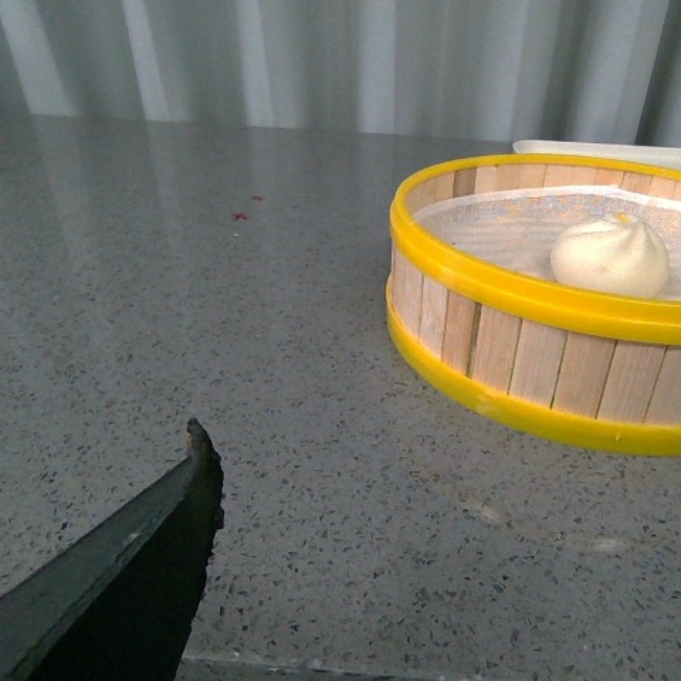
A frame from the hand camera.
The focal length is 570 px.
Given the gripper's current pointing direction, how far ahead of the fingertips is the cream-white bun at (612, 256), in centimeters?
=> 17.3
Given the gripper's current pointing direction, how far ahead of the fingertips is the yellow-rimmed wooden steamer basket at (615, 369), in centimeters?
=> 10.0
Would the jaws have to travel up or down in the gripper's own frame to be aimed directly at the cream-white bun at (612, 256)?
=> down
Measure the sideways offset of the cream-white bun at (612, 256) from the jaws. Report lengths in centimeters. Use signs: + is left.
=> -9.0
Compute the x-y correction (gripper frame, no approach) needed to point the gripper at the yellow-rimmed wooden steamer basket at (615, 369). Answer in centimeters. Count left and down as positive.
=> -7.0, 4.2
